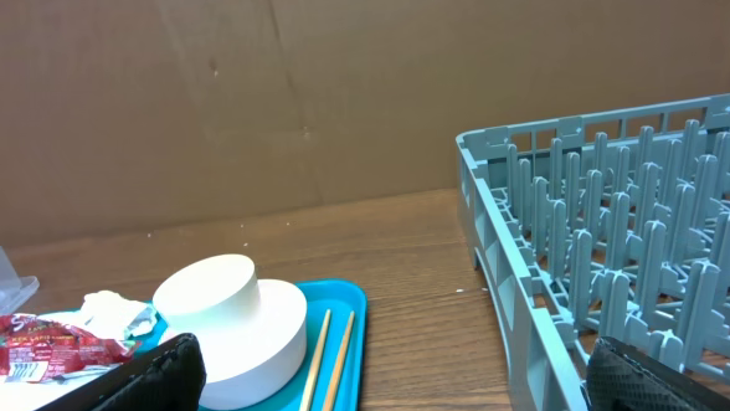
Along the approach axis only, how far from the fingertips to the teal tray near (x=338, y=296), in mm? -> Something like 265 millimetres.
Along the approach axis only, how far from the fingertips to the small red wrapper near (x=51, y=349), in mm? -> Something like 198 millimetres.
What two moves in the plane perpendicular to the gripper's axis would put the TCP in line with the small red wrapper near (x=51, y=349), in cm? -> Go 31 centimetres to the left and 19 centimetres down.
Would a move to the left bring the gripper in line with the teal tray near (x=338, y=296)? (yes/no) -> Yes.
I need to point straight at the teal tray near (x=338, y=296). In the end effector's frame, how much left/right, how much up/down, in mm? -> Aligning the claw with the teal tray near (x=338, y=296) in the end effector's frame takes 58 millimetres to the left and 180 millimetres down.
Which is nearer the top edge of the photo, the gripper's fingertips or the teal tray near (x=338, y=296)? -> The teal tray near (x=338, y=296) is closer to the top edge than the gripper's fingertips.
